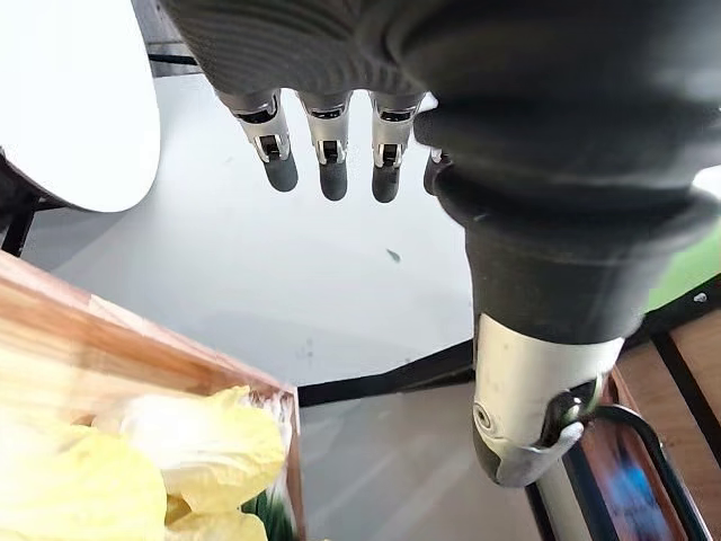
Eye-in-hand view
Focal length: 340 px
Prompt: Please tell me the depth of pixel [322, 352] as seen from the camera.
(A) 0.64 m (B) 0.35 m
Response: (A)

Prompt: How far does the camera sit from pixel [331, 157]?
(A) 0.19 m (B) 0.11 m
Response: (A)

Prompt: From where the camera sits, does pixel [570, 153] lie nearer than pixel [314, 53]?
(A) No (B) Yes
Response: (B)

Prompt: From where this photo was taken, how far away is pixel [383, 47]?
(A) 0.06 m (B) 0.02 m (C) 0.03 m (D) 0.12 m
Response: (A)

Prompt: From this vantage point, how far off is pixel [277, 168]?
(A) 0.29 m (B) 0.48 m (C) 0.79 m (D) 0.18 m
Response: (D)

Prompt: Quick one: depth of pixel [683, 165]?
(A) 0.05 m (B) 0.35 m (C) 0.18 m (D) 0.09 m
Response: (A)

